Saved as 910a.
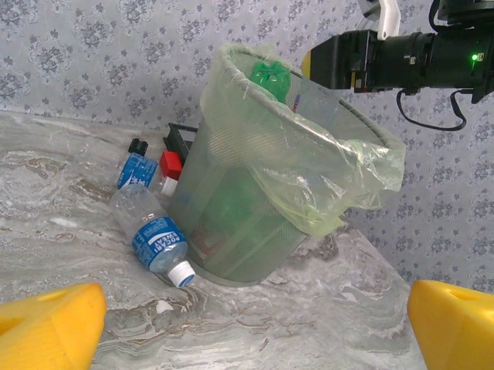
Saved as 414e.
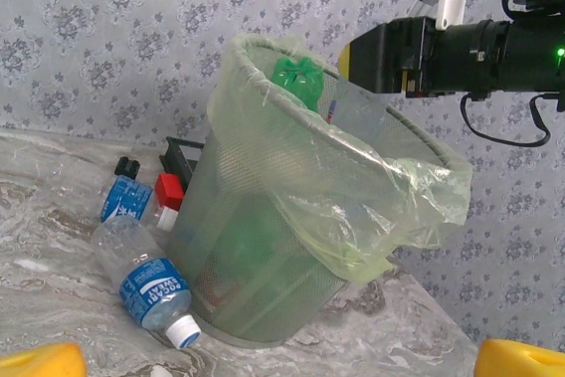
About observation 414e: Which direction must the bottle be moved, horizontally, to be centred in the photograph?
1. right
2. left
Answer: 1
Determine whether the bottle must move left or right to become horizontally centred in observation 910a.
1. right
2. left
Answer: 1
